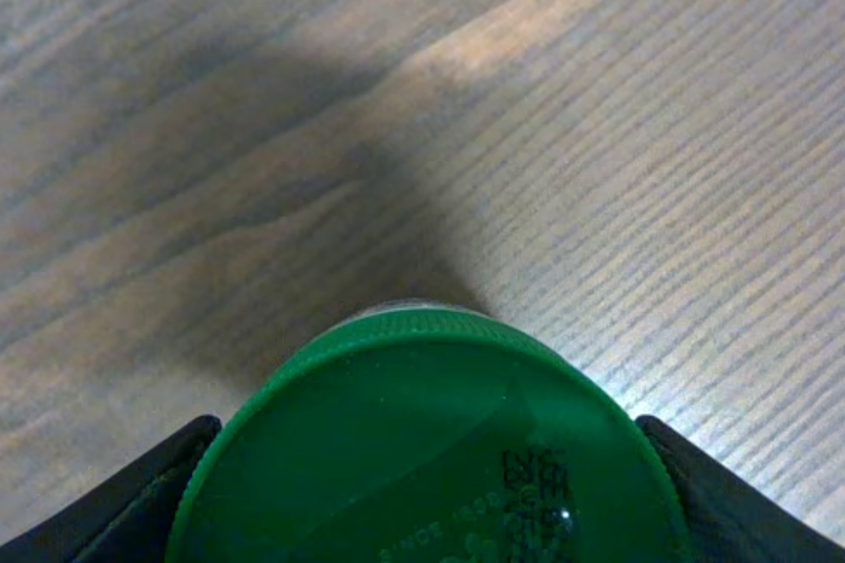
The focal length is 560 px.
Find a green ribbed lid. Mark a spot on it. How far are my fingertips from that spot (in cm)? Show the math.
Where the fingertips would meet: at (412, 451), depth ≈ 9.5 cm
Green ribbed lid: at (426, 444), depth ≈ 7.7 cm
Forward = object depth − fingertip depth = 7.7 − 9.5 = -1.8 cm
Right of the fingertips ≈ 0.2 cm
Down from the fingertips ≈ -0.7 cm
Straight-line distance = √(forward² + right² + down²) = √((-1.8)² + 0.2² + (-0.7)²) = 1.9 cm
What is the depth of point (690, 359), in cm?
15.5
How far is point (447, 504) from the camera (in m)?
0.078
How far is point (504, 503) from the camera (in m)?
0.078
